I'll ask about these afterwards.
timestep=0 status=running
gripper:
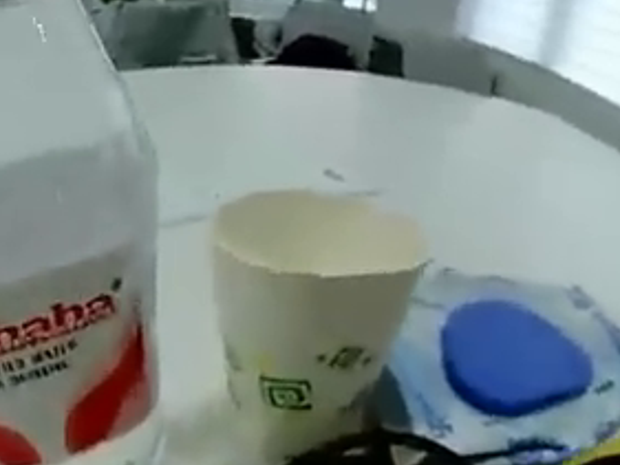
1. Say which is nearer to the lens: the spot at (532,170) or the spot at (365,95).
spot at (532,170)
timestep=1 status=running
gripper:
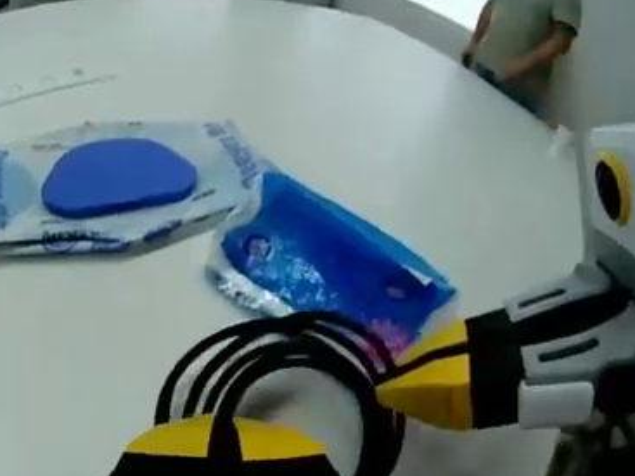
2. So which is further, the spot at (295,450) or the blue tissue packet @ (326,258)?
blue tissue packet @ (326,258)
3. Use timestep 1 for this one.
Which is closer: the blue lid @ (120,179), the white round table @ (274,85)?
blue lid
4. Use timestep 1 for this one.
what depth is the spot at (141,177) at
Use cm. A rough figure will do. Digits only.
23
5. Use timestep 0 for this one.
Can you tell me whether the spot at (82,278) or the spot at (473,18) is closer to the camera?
spot at (82,278)
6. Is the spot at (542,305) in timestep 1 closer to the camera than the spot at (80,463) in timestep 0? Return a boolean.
false
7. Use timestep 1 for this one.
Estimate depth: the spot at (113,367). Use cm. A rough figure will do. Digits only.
15
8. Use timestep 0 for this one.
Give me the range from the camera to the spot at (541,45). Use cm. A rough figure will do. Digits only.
236
